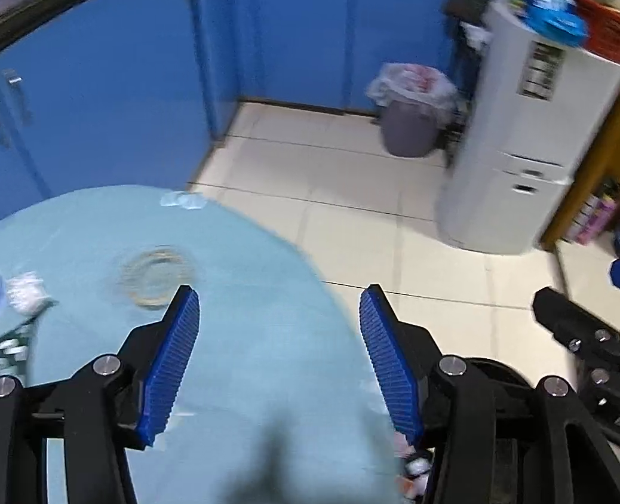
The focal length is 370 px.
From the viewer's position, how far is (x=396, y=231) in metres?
1.143

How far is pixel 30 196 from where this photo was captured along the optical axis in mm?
502

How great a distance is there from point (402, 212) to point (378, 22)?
70.8 cm

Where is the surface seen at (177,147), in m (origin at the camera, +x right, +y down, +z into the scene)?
(-0.400, -0.312, 1.032)

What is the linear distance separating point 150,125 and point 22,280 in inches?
27.88

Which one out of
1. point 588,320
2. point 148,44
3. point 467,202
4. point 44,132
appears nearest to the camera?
point 588,320

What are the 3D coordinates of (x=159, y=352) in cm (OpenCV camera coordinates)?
(-3.6, 2.5, 8.2)

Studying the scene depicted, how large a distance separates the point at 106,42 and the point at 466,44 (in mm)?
1128

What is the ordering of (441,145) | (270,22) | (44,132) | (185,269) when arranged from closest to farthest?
(185,269)
(44,132)
(270,22)
(441,145)

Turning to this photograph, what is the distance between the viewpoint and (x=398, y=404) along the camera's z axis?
0.084m

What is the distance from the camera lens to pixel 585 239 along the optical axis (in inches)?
41.55

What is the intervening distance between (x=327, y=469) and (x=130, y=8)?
35.30 inches

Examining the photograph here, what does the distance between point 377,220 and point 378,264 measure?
168 mm

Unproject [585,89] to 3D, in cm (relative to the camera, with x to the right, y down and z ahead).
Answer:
(64.7, -34.2, 61.0)

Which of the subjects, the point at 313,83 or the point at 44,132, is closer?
the point at 44,132

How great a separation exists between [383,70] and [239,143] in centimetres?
62.5

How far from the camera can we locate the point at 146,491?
0.199 metres

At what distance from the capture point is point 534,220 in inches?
38.22

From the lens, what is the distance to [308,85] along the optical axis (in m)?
1.437

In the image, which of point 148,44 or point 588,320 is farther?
point 148,44

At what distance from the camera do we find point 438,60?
1.234 metres

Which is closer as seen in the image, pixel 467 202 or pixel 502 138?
pixel 502 138

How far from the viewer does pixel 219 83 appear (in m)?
1.223
